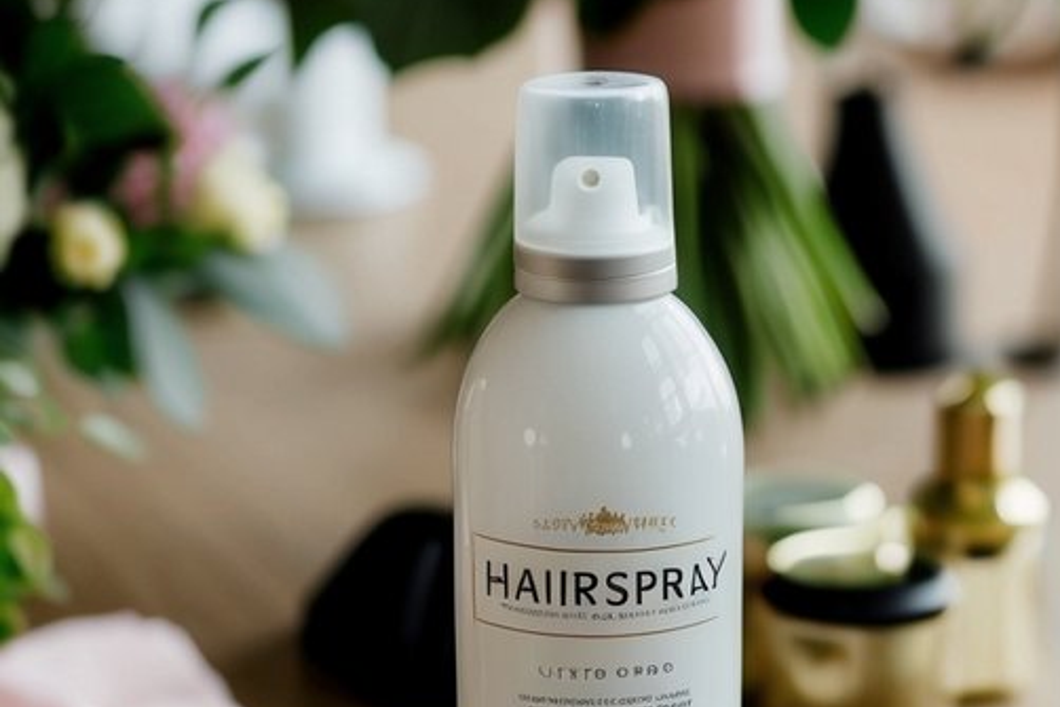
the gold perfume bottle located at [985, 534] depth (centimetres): 114.1
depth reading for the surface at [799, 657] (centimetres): 111.8
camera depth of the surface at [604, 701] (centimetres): 84.8
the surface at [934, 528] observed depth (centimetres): 114.6
